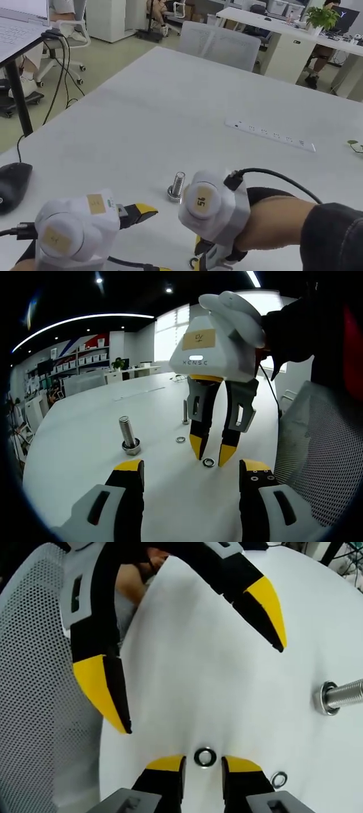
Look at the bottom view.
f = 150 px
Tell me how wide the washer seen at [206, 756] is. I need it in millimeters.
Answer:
18 mm
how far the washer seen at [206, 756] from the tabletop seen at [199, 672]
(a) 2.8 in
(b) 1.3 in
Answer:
(a)
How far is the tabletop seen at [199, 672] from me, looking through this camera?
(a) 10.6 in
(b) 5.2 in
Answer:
(b)
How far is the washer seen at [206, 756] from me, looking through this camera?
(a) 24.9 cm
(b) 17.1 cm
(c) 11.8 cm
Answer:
(c)
